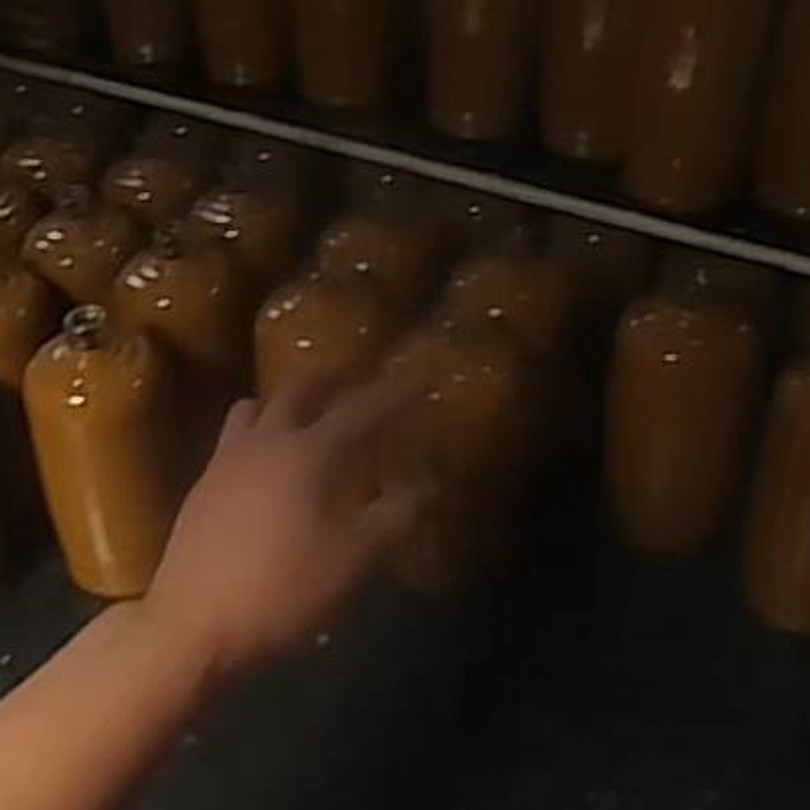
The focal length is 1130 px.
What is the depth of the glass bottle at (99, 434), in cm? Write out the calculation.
Edge pixels: (78, 307), (131, 597)
Real size ~ 18.5 cm
Size in pixels = sqrt((131 - 78)**2 + (597 - 307)**2) = 295 px
Depth = focal length * real size / size in pixels = 1130 * 18.5 / 295 = 70.9 cm
